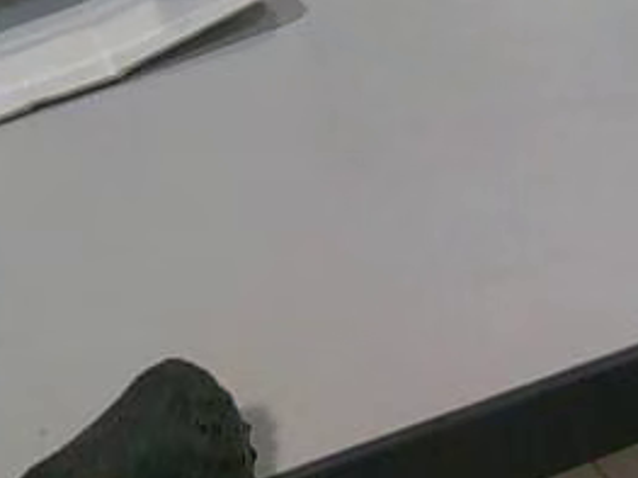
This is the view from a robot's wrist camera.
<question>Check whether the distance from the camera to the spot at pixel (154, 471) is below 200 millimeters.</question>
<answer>Yes.</answer>
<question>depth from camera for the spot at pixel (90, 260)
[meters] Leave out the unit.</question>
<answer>0.159</answer>
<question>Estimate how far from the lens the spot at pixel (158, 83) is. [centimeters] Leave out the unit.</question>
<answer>20.2</answer>
